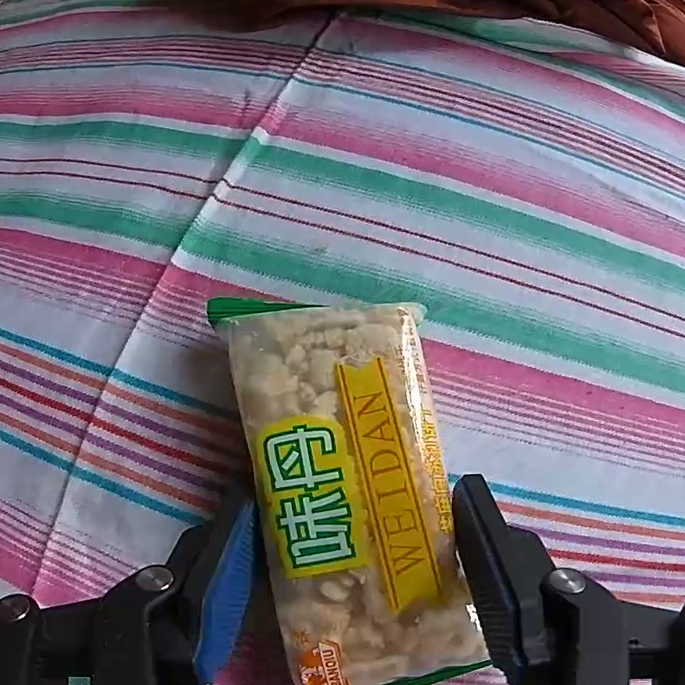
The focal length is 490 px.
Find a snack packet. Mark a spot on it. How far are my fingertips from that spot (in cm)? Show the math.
Where the fingertips would meet: at (363, 489), depth: about 12.9 cm
Snack packet: at (332, 385), depth: about 11.7 cm
Forward = object depth - fingertip depth = 11.7 - 12.9 = -1.2 cm
Right of the fingertips: about -0.8 cm
Down from the fingertips: about -2.9 cm
Straight-line distance = sqrt(forward^2 + right^2 + down^2) = sqrt((-1.2)^2 + (-0.8)^2 + (-2.9)^2) = 3.2 cm
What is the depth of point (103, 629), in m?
0.062
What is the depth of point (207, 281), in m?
0.150
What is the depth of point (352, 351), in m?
0.121
